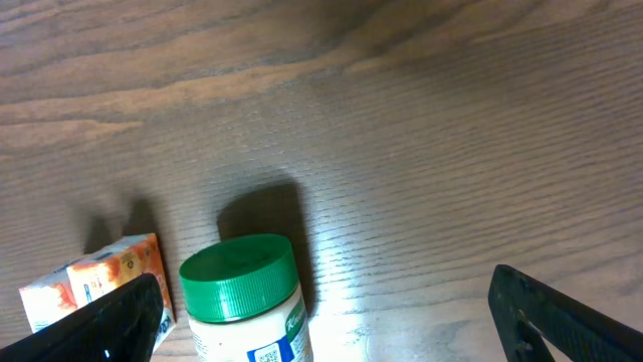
does the gripper need to shift left to line up with the green lid near (239, 278)
Return a boolean.
True
Report the distance the green lid near (239, 278) lies ahead of the fingertips along the gripper's heading. (in cm) Tell me briefly.
Around 5.5 centimetres forward.
